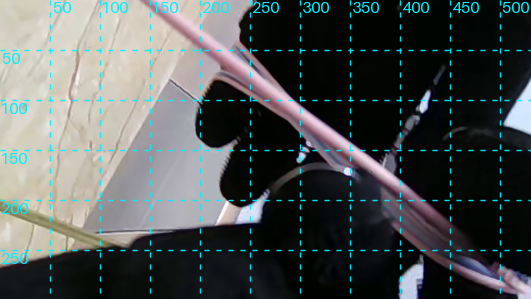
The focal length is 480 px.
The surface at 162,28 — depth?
Approximately 50.9 cm.
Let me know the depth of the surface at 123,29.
Approximately 43.1 cm.
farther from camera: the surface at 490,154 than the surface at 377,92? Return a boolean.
False
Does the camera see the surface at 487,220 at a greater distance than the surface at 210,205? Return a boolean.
False
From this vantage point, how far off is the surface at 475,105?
Approximately 12.6 cm.
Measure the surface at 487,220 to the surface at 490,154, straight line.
Approximately 1.2 cm.
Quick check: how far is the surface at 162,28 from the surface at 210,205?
Approximately 19.8 cm.
